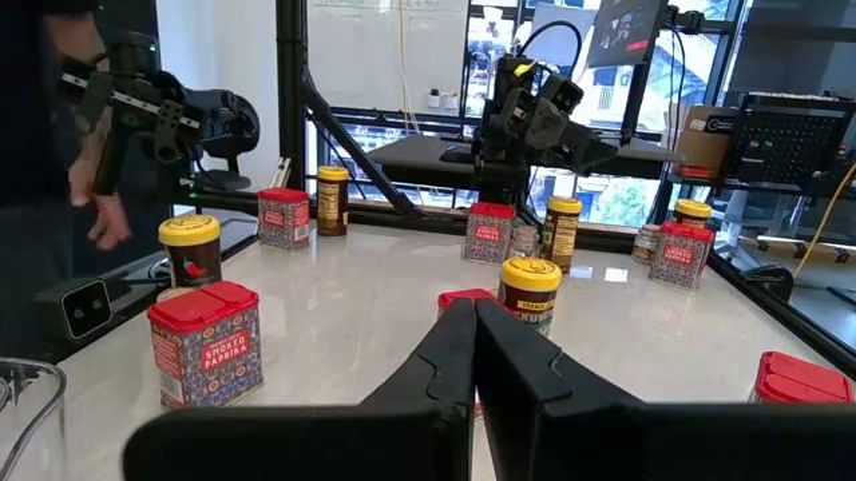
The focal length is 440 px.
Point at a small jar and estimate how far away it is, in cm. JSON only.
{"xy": [693, 211], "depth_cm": 62.9}
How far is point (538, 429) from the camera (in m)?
0.06
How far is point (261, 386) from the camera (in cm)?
35.3
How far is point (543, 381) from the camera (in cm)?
6.5
